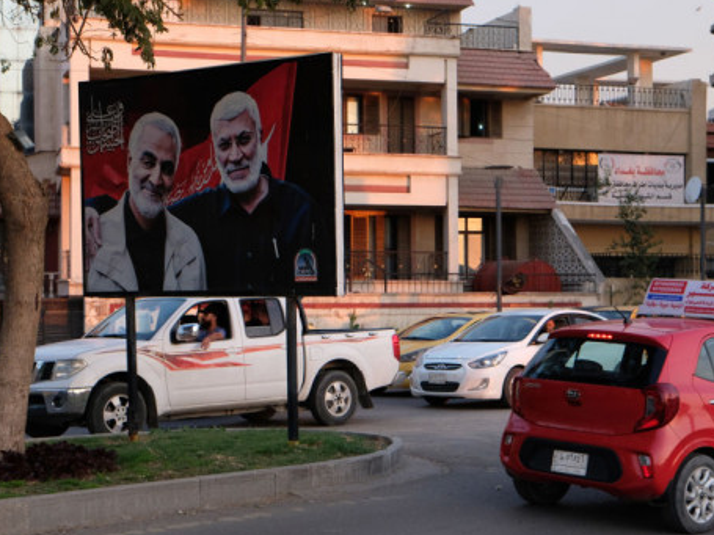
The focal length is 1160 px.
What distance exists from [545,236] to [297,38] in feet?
37.3

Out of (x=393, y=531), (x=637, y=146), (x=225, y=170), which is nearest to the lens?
(x=393, y=531)

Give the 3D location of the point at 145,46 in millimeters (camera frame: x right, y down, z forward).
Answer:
(-2142, -2237, 11714)

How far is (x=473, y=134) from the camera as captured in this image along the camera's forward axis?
40.7 m

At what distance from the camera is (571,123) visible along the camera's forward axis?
142 feet

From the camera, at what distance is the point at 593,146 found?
142 ft

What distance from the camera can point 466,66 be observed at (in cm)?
3952

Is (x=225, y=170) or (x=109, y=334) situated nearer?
(x=225, y=170)

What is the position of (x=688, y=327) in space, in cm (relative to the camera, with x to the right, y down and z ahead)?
(256, 46, 901)

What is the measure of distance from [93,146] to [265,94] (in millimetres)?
2208

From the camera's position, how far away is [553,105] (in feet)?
140

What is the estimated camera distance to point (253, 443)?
12.0 m

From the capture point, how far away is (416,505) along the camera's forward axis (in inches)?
391

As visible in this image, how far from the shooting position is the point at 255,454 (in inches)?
448

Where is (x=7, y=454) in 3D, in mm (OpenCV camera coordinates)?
(-2961, 1580, 9785)

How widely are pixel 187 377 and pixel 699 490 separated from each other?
7636 mm

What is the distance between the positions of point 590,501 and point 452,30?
1192 inches

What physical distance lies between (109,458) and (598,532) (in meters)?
4.30

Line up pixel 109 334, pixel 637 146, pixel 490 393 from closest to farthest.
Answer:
1. pixel 109 334
2. pixel 490 393
3. pixel 637 146

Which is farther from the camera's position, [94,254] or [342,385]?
[342,385]

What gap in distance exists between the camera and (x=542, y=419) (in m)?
9.13

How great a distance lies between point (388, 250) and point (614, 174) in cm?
1023

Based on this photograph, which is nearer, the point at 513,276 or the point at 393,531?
the point at 393,531
